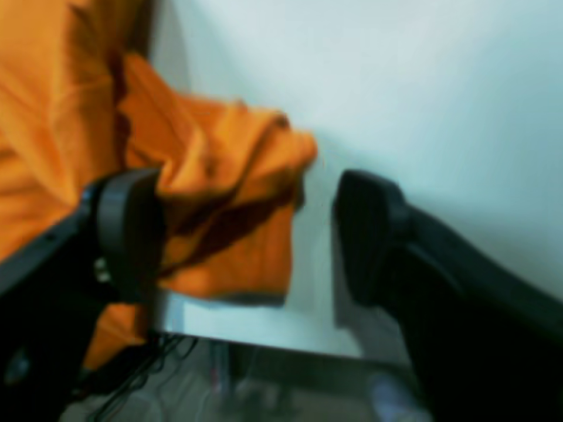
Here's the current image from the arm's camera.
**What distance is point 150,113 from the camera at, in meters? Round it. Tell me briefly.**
The z-distance from the camera to point 150,113 is 0.13 meters.

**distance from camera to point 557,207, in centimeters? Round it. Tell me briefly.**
Measured from the camera, point 557,207 is 12 centimeters away.

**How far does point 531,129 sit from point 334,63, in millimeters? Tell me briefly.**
Taking depth into account, point 334,63 and point 531,129 are 75 millimeters apart.

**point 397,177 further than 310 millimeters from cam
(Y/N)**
N

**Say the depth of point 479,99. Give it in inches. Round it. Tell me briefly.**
The range from the camera to point 479,99 is 5 inches.

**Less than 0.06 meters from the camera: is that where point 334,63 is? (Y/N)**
N

